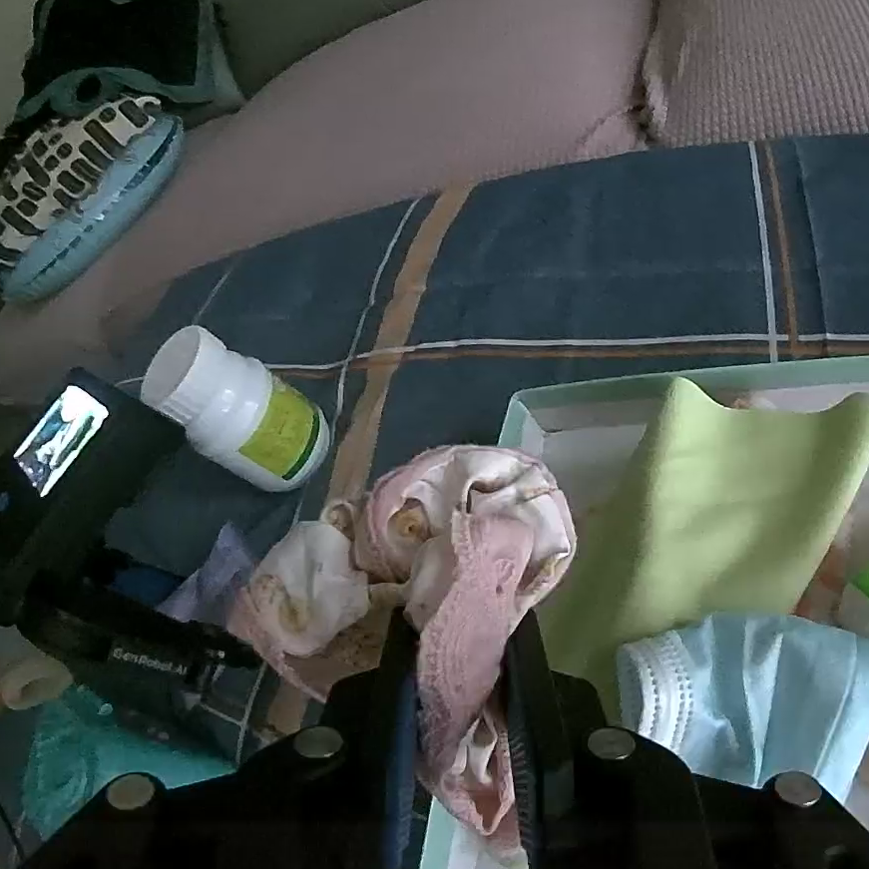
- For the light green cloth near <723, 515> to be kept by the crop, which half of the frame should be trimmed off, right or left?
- left
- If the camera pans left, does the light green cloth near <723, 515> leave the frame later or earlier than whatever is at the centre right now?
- earlier
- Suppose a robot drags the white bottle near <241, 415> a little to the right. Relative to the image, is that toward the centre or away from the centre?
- toward the centre
